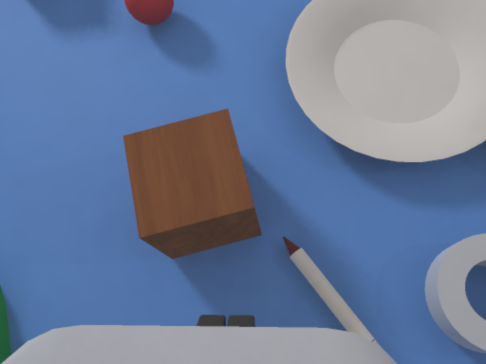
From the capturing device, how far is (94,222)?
0.244 meters

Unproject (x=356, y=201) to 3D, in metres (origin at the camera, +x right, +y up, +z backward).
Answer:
(0.067, -0.012, -0.230)

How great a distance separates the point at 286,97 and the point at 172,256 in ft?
0.408

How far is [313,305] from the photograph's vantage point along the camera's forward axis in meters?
0.212

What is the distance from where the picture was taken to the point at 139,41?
290mm

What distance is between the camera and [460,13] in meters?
0.256

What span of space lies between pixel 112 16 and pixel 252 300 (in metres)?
0.228

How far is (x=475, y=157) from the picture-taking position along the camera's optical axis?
0.232m

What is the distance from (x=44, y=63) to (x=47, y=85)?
0.019 meters

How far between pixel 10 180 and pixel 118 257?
0.299 ft

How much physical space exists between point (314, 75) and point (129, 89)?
12.4cm

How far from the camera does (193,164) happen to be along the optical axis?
19.1 cm

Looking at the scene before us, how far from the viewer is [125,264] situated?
0.232 metres

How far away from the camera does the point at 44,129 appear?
0.272m

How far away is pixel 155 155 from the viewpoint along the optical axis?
0.639 ft

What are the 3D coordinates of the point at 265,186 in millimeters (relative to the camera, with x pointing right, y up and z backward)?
(14, -3, -240)

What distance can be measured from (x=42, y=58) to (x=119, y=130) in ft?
0.287

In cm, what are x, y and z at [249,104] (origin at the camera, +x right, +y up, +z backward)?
(0.4, 5.0, -26.2)
